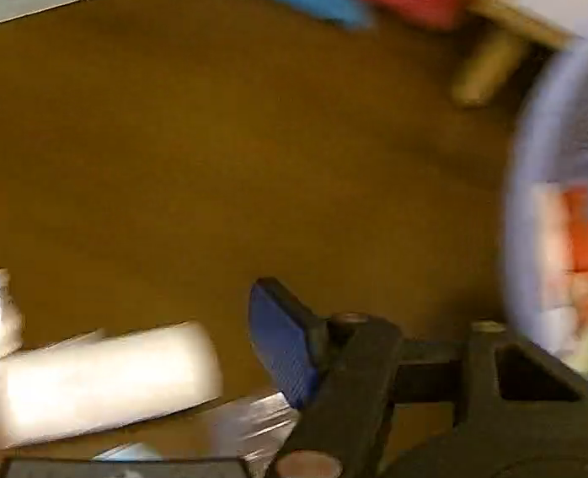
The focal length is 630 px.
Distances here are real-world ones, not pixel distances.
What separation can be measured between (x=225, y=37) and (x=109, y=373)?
36.0 centimetres

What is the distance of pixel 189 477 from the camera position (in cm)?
6.7

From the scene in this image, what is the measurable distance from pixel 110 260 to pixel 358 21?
15.75 inches

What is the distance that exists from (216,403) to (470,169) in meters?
0.318

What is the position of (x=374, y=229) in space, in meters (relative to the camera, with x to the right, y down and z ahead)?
(0.060, -0.006, 0.466)

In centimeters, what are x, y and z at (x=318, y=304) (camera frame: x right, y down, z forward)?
(1.7, 4.2, 41.0)

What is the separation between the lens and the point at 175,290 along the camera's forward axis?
0.382 meters

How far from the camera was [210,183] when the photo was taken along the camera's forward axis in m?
0.444

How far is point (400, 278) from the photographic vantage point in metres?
0.445

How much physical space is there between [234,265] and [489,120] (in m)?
0.332

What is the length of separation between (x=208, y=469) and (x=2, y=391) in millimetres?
255

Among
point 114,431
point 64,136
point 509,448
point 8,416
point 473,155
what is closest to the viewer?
point 509,448

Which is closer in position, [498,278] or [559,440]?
[559,440]

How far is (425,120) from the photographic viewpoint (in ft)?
1.876

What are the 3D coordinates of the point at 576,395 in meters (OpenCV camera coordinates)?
(0.043, 0.024, 0.087)

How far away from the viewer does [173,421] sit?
12.99 inches

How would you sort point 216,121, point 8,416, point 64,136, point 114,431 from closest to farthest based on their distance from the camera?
point 8,416 → point 114,431 → point 64,136 → point 216,121

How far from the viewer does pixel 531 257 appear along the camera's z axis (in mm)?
246

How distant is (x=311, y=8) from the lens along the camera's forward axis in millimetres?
629

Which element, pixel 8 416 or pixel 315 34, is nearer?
pixel 8 416

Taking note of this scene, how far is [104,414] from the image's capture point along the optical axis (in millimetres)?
298

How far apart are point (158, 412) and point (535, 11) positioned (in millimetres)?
442
